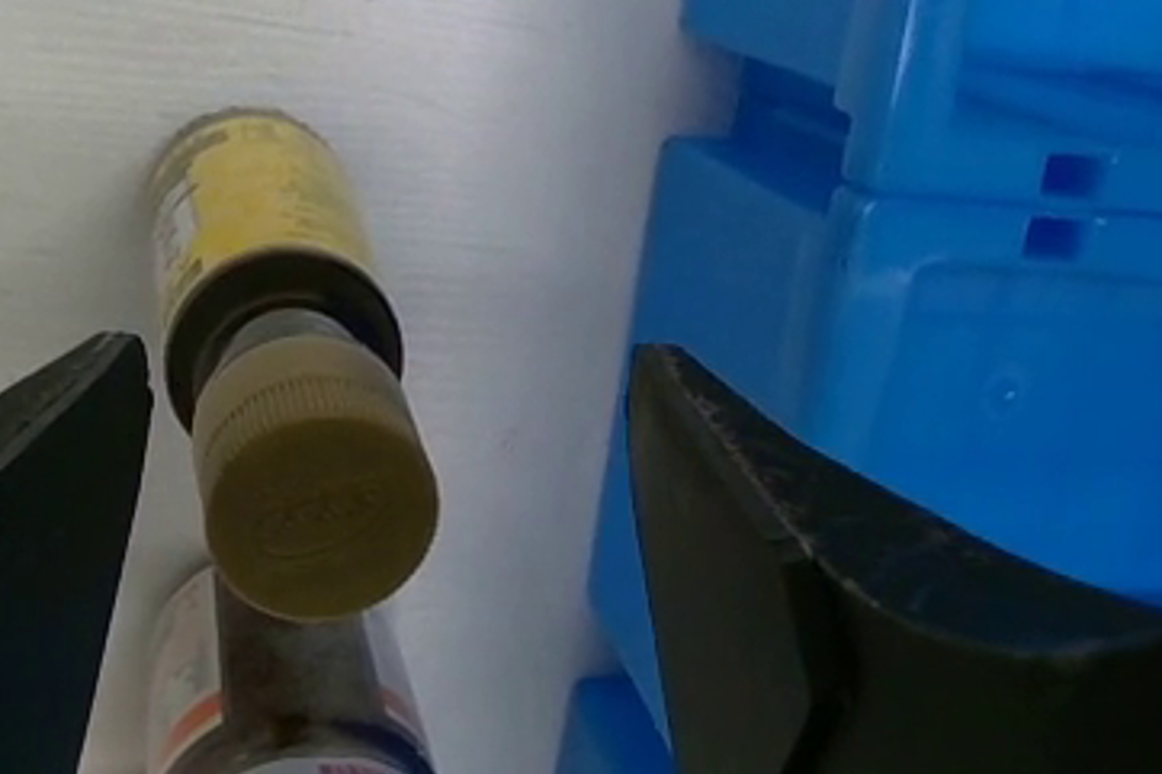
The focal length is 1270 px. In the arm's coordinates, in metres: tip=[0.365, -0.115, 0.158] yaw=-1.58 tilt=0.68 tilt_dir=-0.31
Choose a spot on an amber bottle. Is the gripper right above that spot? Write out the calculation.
Amber bottle: pixel (264, 248)
Going straight down, the gripper lands at: (369, 350)
Error right in the picture ≈ -0.009 m
Error up in the picture ≈ 0.004 m
Picture right, in the arm's axes = (cos(yaw), sin(yaw)) = (cos(-1.58), sin(-1.58)) = (-0.009, -1.000)
Picture up, in the arm's axes = (-sin(yaw), cos(yaw)) = (1.000, -0.009)
Move = error right × picture right + error up × picture up = -0.009 × (-0.009, -1.000) + 0.004 × (1.000, -0.009) = (0.004, 0.009) m
New position = tip + move = (0.365, -0.115) + (0.004, 0.009) = (0.369, -0.106) m
Distance to move = √(0.004² + 0.009²) = 0.010 m
Lined up (within 0.02 m)? 0.010 < 0.02, so yes
